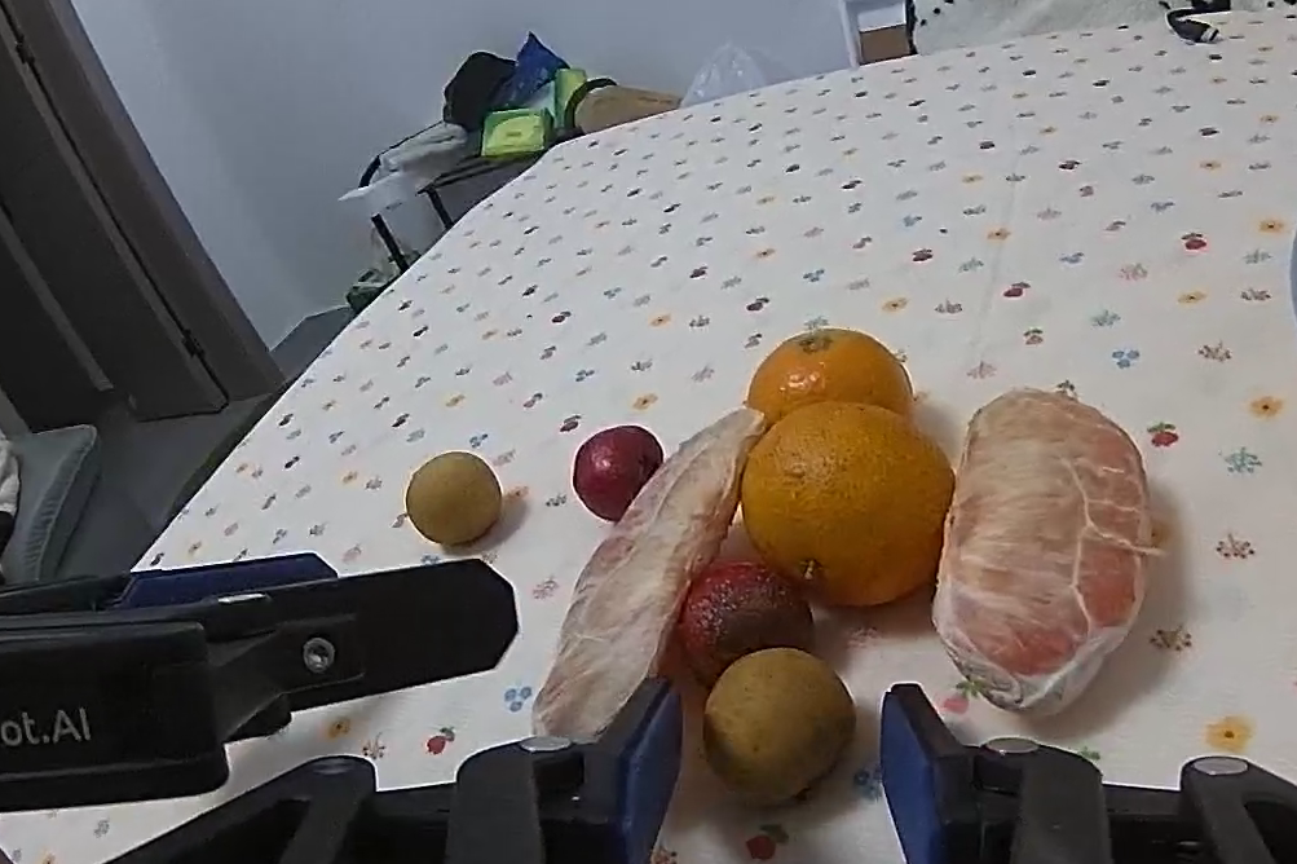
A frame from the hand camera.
A grasp on the small brown-green round fruit located at column 776, row 728 requires a jaw opening of about 26 millimetres.
The brown round fruit located at column 740, row 607 sits 182 millimetres from the camera.
Seen from the camera, the small brown-green round fruit located at column 776, row 728 lies at a depth of 157 millimetres.
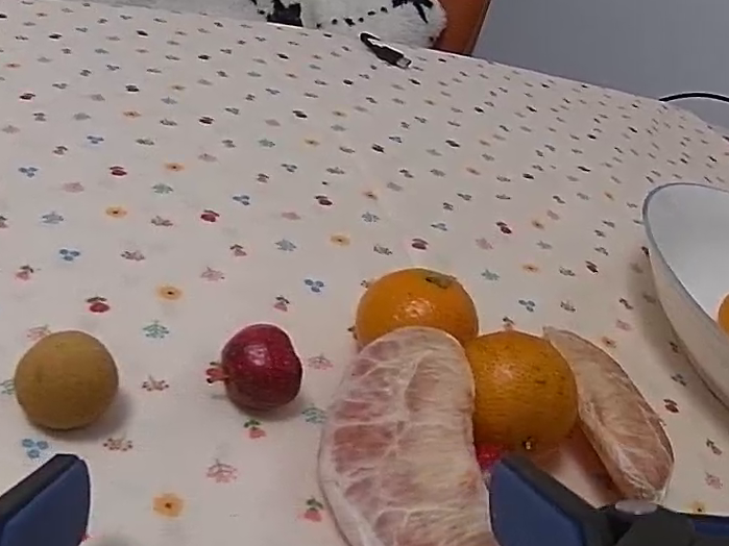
A grasp on the dark red fruit located at column 258, row 361 requires a jaw opening of about 21 millimetres.
The dark red fruit located at column 258, row 361 sits 218 millimetres from the camera.
Seen from the camera, the small orange fruit located at column 432, row 299 lies at a depth of 240 millimetres.
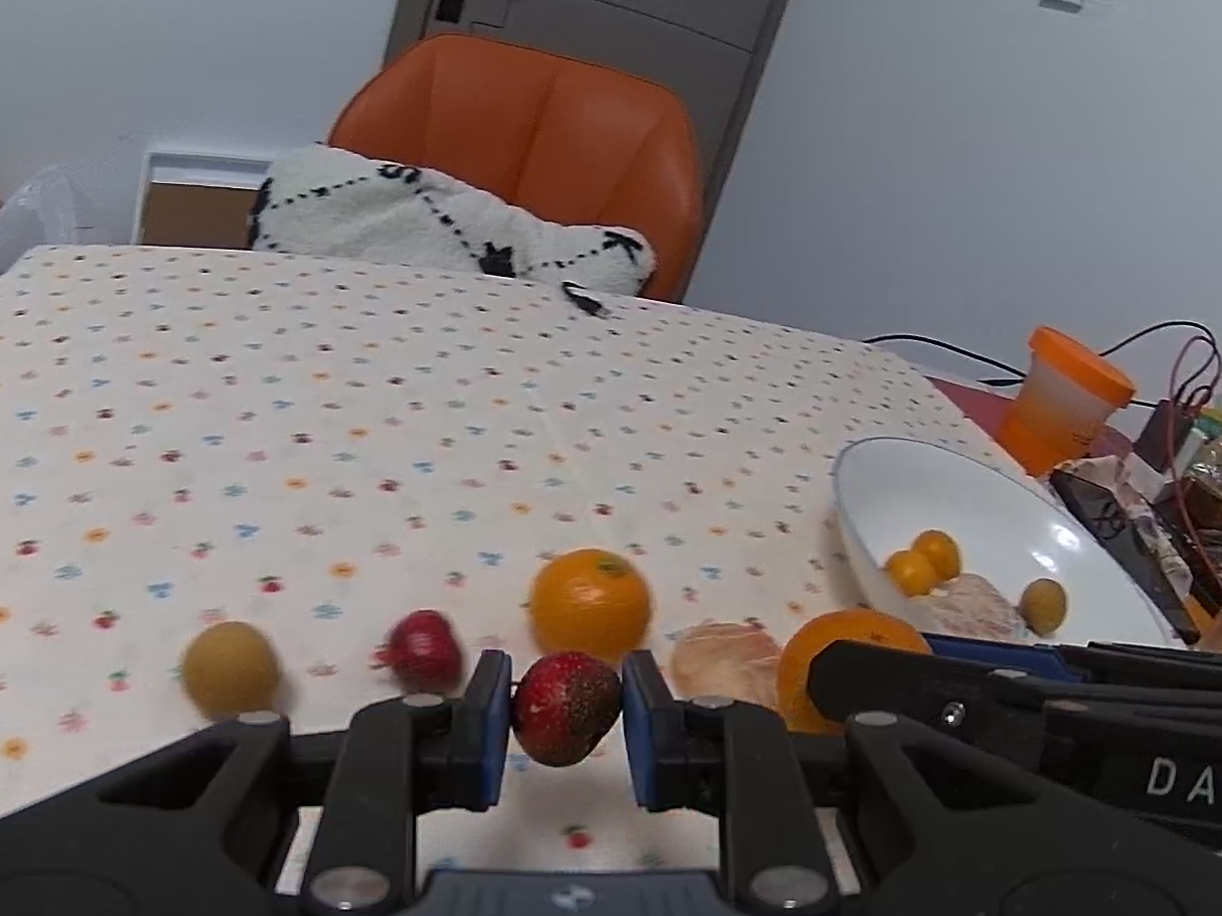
A grasp on the small dark red fruit located at column 569, row 698 requires a jaw opening of about 19 millimetres.
The small orange fruit located at column 591, row 598 sits 226 millimetres from the camera.
Seen from the camera, the small dark red fruit located at column 569, row 698 lies at a depth of 132 millimetres.
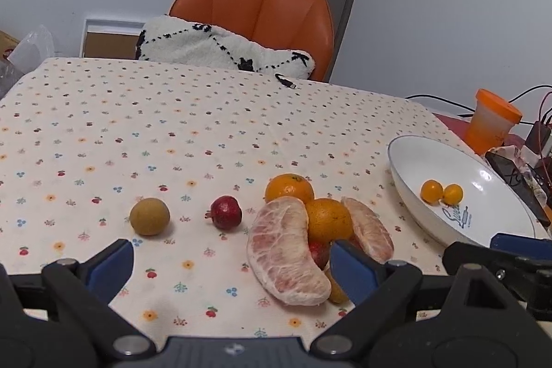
The white fleece blanket located at column 165, row 39 sits 852 millimetres from the camera.
Seen from the camera, the peeled citrus segment located at column 279, row 257 lies at a depth of 218 millimetres.
